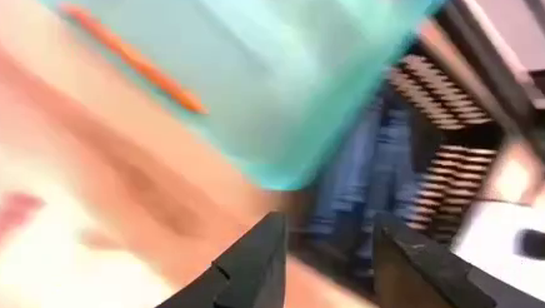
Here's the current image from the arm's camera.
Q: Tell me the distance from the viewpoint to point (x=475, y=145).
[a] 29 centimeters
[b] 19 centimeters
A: a
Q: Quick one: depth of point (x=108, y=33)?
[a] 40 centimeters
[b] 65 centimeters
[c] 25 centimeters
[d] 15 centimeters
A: c
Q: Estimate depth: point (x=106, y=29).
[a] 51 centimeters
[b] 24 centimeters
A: b
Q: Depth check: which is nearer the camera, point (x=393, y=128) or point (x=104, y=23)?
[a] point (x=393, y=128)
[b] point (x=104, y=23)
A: b
